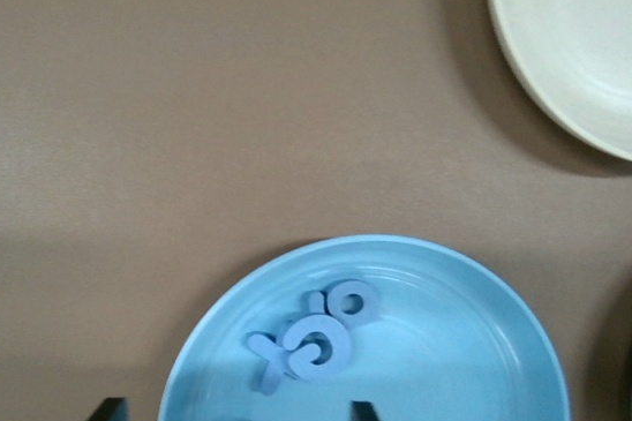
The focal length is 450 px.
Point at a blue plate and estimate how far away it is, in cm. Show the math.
Location: (456, 368)
Edges: (161, 406), (554, 355)
Apparent span = sqrt((554 - 161)**2 + (406 - 355)**2) = 396 px
True span ~ 18.4 cm
Distance from the camera = focal length * true span / apparent span = 450 * 18.4 / 396 = 20.9 cm
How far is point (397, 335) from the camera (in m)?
0.22
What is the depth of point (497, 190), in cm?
22.9
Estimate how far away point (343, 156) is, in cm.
22.3
